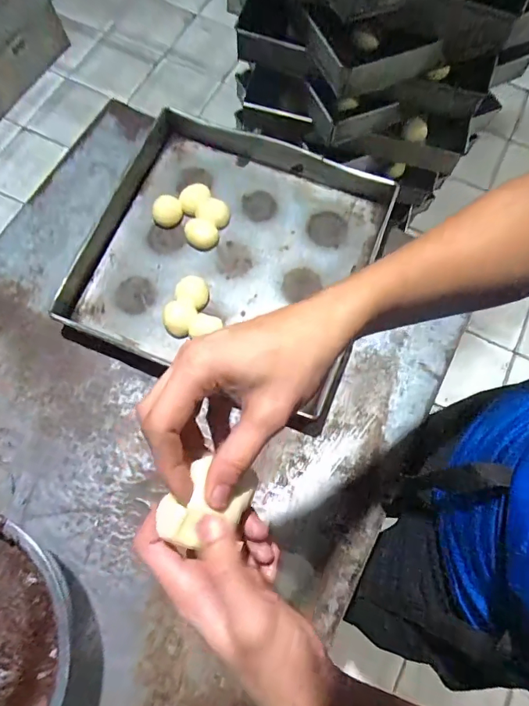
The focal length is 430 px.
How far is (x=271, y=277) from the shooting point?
77.3 centimetres

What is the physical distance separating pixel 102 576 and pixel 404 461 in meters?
0.48

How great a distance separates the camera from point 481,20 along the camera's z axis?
2.237 ft

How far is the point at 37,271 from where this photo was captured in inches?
30.51

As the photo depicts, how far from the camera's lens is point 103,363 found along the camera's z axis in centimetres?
72.2

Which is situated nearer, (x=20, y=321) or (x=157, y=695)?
(x=157, y=695)

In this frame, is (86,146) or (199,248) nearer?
(199,248)

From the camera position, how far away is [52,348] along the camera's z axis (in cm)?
73.6

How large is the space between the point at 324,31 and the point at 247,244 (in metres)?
0.37

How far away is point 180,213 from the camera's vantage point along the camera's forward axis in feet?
2.63

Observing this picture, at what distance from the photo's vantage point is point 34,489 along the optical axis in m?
0.67

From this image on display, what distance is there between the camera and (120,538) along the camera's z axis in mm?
646

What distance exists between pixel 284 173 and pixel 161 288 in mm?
333

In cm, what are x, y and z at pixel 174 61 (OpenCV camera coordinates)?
(-47.4, -152.7, 226.2)

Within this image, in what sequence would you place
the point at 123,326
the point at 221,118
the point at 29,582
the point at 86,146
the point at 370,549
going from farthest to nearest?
the point at 221,118 > the point at 86,146 > the point at 123,326 > the point at 370,549 > the point at 29,582

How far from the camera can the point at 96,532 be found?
0.65 meters

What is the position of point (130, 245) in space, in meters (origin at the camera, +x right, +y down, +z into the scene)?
(-0.248, -0.199, 0.797)

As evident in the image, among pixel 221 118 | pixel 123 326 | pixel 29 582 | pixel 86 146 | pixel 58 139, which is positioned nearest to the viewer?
pixel 29 582

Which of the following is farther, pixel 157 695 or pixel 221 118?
pixel 221 118

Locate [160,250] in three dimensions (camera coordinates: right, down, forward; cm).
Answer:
(-19.0, -18.8, 79.1)

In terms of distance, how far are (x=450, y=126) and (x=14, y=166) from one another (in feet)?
6.17

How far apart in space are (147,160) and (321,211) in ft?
1.15

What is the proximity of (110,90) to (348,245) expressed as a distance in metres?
2.13
